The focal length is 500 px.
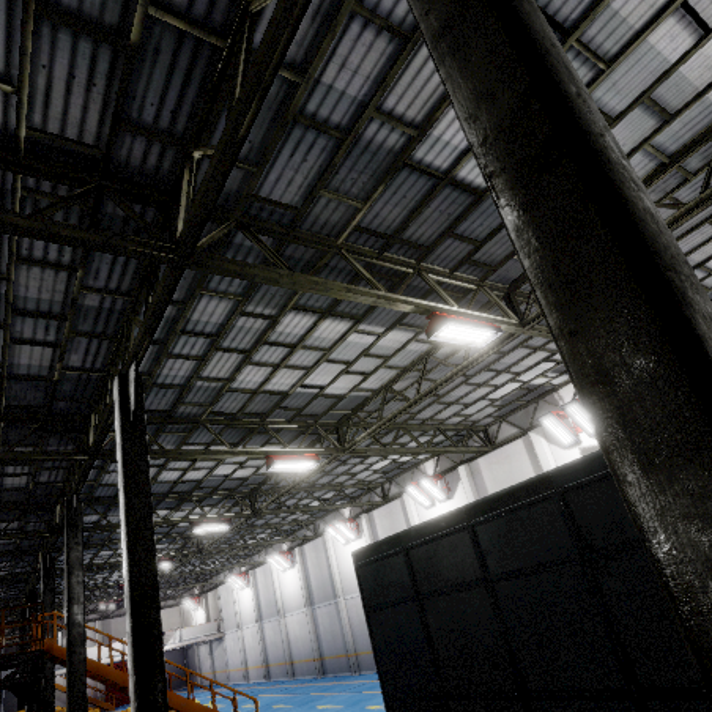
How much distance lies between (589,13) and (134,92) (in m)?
5.57

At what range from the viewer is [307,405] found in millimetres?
15124

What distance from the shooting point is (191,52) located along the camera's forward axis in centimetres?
599

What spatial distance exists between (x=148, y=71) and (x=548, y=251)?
575 centimetres

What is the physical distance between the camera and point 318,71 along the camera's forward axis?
257 inches

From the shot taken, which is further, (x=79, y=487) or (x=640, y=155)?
(x=79, y=487)

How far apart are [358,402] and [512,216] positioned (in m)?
13.9

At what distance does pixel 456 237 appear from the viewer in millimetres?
9808

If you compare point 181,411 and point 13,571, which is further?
point 13,571

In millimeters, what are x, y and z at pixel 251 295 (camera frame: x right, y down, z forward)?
(-2024, -1109, 9866)

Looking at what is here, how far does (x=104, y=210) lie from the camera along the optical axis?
7.49 metres

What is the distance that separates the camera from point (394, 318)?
474 inches

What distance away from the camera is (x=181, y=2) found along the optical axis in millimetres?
5564

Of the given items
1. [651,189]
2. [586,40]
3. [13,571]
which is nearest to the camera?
[586,40]

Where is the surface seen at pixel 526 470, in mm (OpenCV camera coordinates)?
(6707, 4576, 19526)

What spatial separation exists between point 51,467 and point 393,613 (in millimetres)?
11201

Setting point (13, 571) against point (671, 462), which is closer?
point (671, 462)

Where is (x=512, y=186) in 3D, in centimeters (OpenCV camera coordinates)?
(68, -72, 228)

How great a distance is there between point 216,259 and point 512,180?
5802mm

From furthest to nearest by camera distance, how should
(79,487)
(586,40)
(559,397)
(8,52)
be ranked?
(559,397)
(79,487)
(586,40)
(8,52)

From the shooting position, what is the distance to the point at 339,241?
9152 mm

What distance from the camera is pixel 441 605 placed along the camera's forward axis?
9598mm

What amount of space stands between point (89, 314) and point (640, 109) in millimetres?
9832
